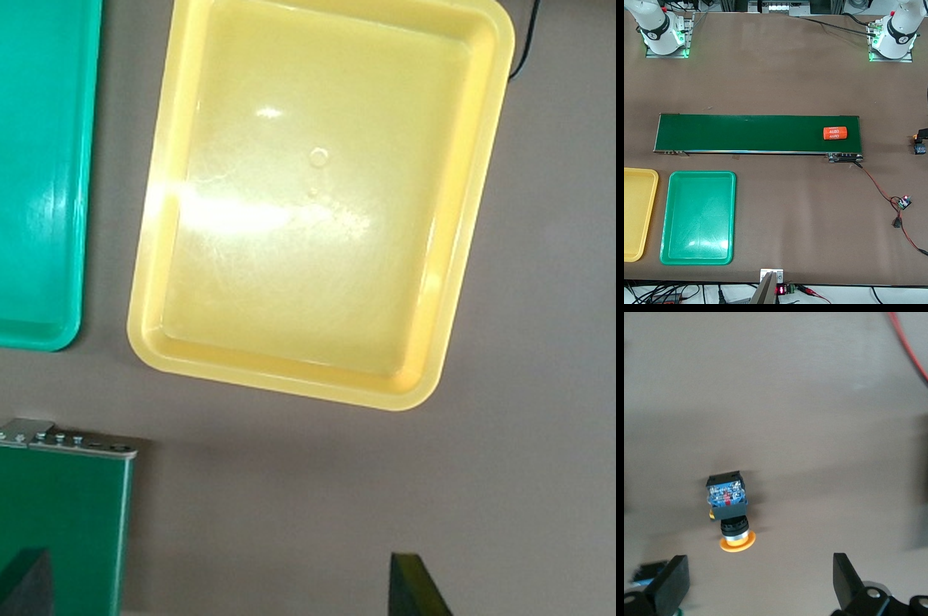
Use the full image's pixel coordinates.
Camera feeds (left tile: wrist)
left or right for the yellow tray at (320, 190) right
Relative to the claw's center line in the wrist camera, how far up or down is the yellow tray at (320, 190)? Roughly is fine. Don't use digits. up: sixteen centimetres
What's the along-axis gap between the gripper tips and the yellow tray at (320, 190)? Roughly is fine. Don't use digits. thirty-four centimetres
